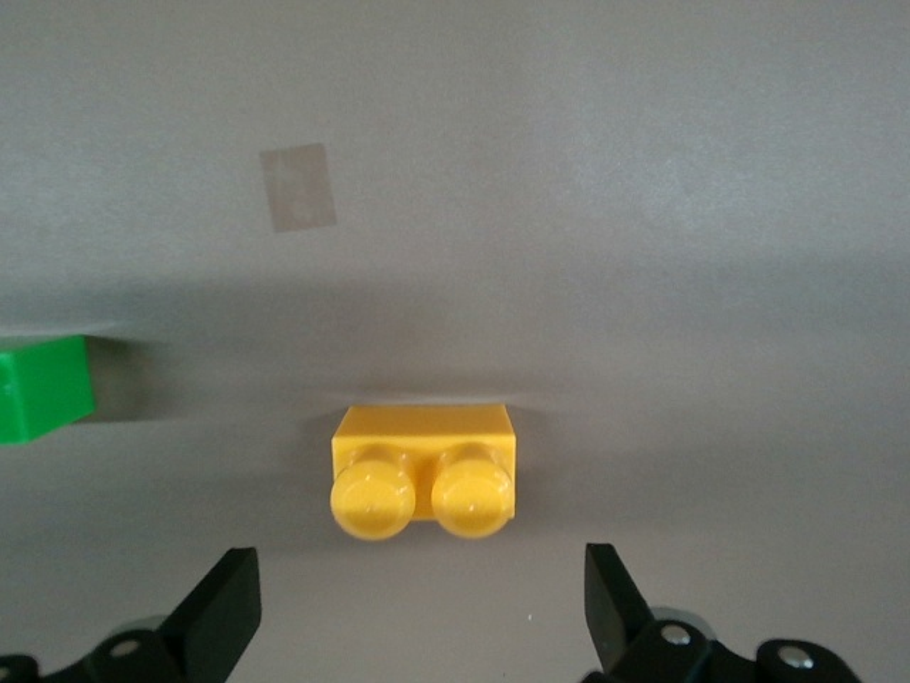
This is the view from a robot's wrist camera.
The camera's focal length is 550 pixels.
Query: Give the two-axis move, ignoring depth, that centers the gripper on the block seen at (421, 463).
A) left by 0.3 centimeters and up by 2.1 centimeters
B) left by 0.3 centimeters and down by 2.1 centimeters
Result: A) left by 0.3 centimeters and up by 2.1 centimeters
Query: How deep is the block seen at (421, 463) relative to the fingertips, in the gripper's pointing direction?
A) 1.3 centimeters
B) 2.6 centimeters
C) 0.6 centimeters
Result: B) 2.6 centimeters
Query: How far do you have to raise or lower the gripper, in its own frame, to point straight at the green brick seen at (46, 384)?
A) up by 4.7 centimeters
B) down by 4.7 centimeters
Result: A) up by 4.7 centimeters
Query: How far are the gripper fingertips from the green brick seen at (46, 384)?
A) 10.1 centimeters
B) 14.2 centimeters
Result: B) 14.2 centimeters
